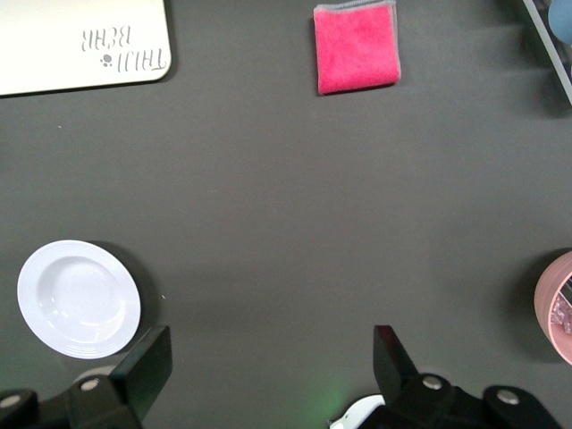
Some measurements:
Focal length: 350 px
Give me the range from the camera to the plate at [79, 298]. (in inches) 24.5 in.
What is the Euclidean distance between the point at [181, 148] and the plate at [79, 298], in inches? 13.2 in.
How far does the point at [370, 210] sit from the point at [538, 58], in inches? 12.9 in.
I'm trying to tell which is farther from the camera, the point at [262, 326] or the point at [210, 46]. The point at [262, 326].
The point at [210, 46] is how far from the point at [323, 370], in inches? 22.8 in.
